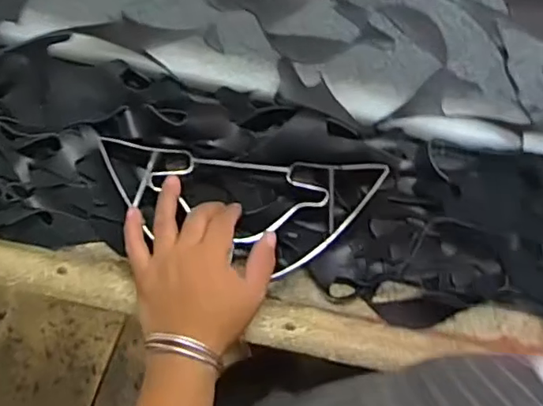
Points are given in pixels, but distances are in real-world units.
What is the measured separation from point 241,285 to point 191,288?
4.0cm

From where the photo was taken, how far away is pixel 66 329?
53.17 inches

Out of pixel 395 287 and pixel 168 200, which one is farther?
pixel 395 287

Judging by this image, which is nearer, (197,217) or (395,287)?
(197,217)

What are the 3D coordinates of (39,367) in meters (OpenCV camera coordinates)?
(-0.544, 0.386, 1.337)

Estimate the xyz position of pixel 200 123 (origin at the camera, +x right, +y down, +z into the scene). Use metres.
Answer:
(-0.070, -0.077, 0.545)

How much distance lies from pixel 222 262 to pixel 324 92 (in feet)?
0.663

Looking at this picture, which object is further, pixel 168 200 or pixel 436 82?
pixel 436 82

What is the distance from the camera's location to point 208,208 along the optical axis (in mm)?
495

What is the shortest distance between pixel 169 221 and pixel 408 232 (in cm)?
22.4

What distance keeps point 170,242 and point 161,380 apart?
10.7cm

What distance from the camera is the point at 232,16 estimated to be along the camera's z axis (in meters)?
0.557

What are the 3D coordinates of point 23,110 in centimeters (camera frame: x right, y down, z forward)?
(-24.3, -9.0, 53.8)

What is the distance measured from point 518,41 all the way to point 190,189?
13.99 inches

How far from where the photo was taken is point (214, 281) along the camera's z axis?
0.452 m

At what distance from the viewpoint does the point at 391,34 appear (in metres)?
0.563

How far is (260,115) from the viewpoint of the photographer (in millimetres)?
560

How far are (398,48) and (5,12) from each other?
1.300ft

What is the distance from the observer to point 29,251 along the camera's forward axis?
1.642ft

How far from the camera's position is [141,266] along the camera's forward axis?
0.467m

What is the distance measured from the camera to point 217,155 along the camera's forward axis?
21.70 inches
